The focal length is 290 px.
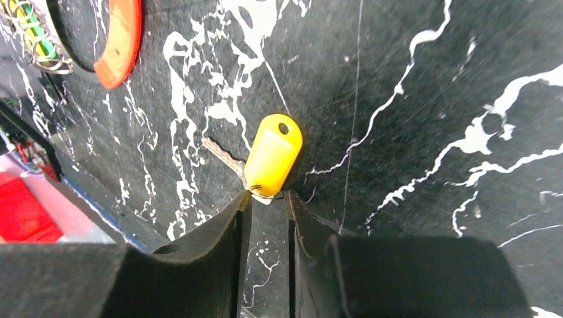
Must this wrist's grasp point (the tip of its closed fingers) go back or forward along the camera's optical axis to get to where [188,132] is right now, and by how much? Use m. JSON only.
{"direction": "forward", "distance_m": 0.023}

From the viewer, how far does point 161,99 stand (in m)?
0.169

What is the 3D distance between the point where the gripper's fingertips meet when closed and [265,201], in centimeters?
1.8

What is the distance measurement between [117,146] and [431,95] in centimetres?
23.2

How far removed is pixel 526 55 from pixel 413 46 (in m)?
0.028

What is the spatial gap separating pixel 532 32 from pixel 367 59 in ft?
0.139

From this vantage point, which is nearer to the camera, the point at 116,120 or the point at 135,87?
the point at 135,87

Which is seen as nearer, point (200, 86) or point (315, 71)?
point (315, 71)

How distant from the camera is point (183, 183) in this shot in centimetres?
20.7

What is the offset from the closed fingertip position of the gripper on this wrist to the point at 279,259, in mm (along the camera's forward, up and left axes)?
(41, -47, -6)

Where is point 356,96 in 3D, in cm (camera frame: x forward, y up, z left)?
(10.5, 2.4, -2.7)

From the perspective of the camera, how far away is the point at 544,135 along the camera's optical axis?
0.081 m

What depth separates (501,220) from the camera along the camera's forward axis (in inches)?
3.93

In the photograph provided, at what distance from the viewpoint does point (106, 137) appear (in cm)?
23.7

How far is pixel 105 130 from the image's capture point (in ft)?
0.763

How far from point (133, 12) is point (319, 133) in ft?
0.350

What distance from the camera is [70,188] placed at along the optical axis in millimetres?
375

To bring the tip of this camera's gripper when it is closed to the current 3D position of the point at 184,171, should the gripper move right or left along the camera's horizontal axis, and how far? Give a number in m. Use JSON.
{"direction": "left", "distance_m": 0.060}

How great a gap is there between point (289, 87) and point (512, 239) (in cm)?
10.0

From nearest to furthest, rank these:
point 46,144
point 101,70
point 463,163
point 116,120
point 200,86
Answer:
point 463,163 → point 200,86 → point 101,70 → point 116,120 → point 46,144

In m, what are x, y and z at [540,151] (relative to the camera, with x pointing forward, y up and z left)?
(0.084, 0.003, -0.076)

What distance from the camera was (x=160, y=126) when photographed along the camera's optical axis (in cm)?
18.6

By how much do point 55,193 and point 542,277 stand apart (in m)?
0.560

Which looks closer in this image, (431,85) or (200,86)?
(431,85)

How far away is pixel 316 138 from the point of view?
125 mm

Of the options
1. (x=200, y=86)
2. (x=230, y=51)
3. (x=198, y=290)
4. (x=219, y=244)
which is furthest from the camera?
(x=200, y=86)

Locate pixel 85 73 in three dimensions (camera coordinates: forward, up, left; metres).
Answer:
(0.197, 0.061, 0.136)
